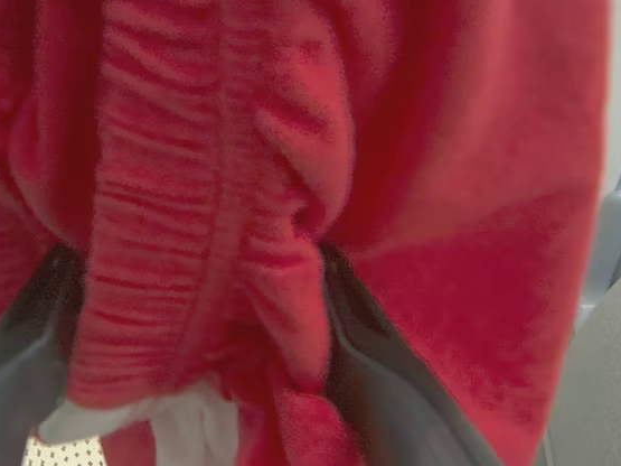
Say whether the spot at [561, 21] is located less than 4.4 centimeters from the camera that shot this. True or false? false
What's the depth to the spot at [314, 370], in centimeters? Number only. 9.0
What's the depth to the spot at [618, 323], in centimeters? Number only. 49.5
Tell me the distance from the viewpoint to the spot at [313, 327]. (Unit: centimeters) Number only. 8.7
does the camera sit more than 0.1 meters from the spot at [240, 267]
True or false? false
